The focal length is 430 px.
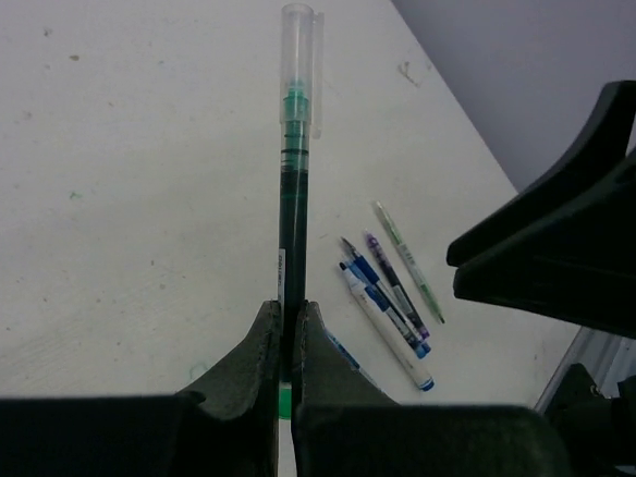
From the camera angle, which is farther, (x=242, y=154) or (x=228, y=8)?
(x=228, y=8)

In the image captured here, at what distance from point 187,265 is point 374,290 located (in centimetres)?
17.2

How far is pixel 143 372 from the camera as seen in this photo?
0.271 meters

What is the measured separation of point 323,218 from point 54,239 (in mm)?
224

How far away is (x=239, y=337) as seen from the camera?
31.5 centimetres

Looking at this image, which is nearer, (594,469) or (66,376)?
(66,376)

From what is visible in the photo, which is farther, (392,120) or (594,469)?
(392,120)

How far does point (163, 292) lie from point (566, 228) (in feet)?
0.819

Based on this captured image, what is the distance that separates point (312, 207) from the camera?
1.341ft

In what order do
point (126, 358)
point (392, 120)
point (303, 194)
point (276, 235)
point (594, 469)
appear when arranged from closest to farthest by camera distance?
1. point (303, 194)
2. point (126, 358)
3. point (276, 235)
4. point (594, 469)
5. point (392, 120)

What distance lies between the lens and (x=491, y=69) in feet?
2.196

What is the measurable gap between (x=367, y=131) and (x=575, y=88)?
0.337 metres

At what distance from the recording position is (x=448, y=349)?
0.429m

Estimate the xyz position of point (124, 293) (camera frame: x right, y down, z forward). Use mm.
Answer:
(-130, 37, 285)

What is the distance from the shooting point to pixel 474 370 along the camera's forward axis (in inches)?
17.14

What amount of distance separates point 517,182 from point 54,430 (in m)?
0.761

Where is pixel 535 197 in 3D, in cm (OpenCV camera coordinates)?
(11.1, -2.1, 21.4)

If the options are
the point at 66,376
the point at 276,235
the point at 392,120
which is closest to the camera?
the point at 66,376

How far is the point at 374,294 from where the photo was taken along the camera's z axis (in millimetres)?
394

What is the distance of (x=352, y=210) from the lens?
43.8cm

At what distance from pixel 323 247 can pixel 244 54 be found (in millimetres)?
224

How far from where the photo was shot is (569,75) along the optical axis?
0.602 meters

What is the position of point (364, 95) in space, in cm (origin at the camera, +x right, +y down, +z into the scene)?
(5.9, -18.1, 53.7)
